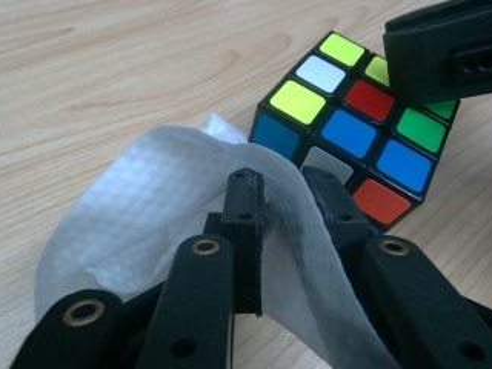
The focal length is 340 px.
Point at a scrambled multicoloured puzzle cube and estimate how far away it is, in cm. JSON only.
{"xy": [331, 120], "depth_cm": 10.8}
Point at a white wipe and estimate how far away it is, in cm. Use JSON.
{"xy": [143, 208], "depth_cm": 10.6}
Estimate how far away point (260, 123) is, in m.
0.10
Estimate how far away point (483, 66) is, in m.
0.09
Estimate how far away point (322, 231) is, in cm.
7.2
